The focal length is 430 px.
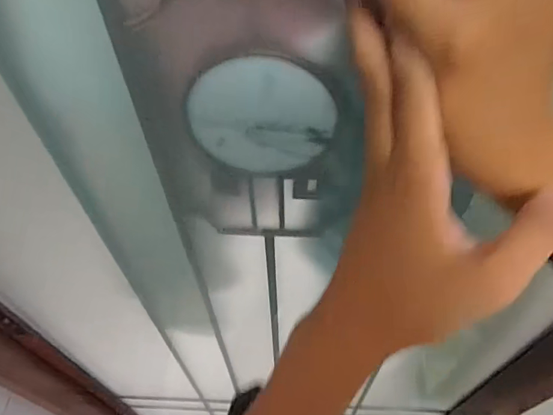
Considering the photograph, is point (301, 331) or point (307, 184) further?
point (307, 184)

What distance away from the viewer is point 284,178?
33.5cm

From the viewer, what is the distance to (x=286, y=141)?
1.008 feet

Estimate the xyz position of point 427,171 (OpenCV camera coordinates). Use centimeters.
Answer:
(6.6, -1.6, 18.9)

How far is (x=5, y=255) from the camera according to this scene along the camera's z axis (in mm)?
621

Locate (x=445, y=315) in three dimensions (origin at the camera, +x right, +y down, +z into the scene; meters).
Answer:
(0.071, 0.045, 0.181)

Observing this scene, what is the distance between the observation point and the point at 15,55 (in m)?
0.264

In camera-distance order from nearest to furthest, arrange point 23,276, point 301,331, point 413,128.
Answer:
point 413,128
point 301,331
point 23,276

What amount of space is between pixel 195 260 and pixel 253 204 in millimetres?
107

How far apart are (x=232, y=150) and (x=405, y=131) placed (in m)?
0.152

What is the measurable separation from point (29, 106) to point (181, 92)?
10.5cm

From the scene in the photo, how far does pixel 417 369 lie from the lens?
130.3 centimetres

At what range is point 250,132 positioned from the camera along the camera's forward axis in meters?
0.303

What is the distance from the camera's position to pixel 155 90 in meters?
0.274

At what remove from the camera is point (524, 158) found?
204 mm

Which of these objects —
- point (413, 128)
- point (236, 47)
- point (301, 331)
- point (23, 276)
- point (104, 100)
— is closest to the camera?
point (413, 128)

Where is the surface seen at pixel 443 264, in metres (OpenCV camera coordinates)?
(0.070, 0.024, 0.181)

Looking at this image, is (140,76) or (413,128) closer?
(413,128)

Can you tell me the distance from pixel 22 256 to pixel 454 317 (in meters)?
0.652

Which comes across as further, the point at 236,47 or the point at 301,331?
the point at 236,47

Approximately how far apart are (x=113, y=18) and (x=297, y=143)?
138 mm

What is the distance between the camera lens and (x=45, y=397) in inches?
27.43

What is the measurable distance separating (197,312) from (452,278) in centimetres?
41.0
